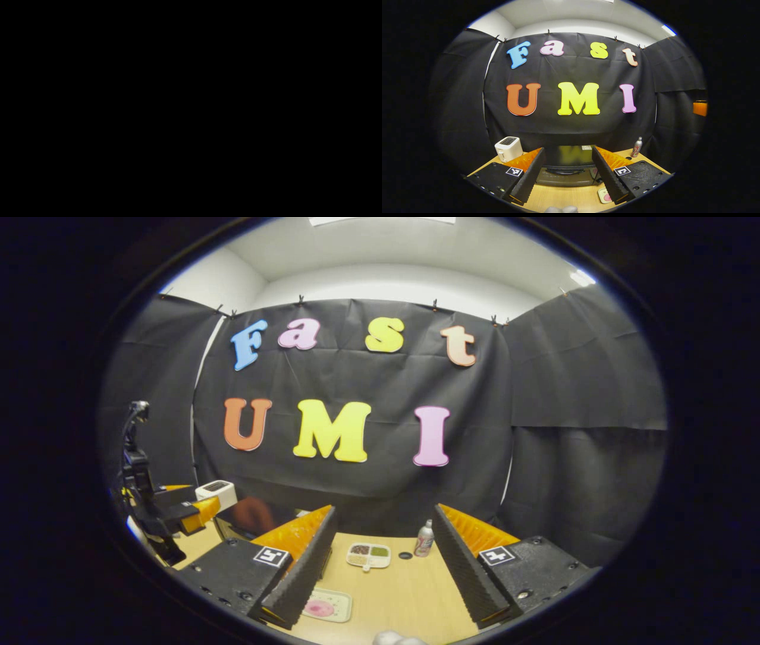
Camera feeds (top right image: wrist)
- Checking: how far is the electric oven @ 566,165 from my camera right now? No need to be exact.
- 0.28 meters
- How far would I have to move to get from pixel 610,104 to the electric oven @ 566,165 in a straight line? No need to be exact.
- 0.64 meters
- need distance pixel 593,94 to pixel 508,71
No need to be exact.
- 0.79 meters
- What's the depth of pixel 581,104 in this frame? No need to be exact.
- 0.73 meters
